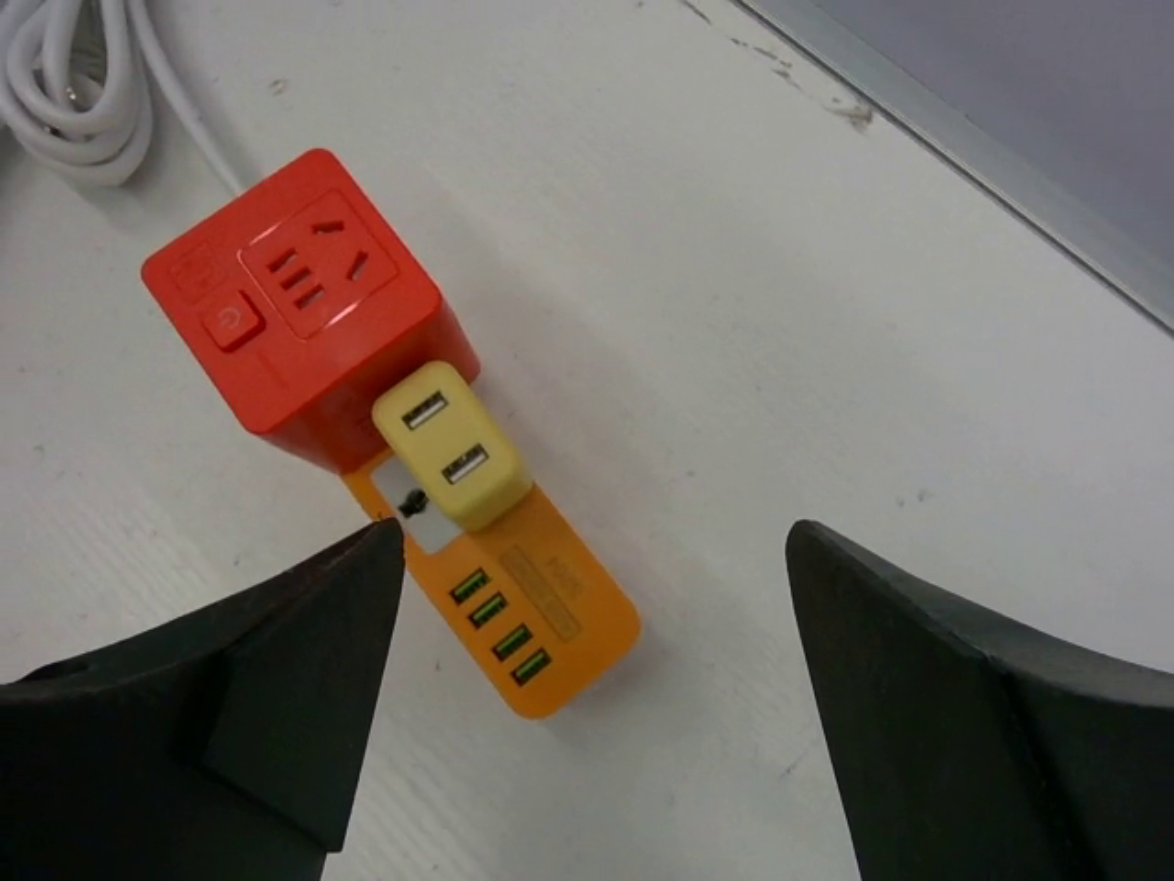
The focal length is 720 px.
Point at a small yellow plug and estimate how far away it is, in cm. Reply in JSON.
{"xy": [450, 450], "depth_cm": 18.7}
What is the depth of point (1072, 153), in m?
0.28
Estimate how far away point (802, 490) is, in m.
0.26
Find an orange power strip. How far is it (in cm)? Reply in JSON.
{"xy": [542, 643], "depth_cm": 22.1}
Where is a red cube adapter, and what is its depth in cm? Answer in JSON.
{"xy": [303, 303], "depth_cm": 18.1}
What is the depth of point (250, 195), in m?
0.19
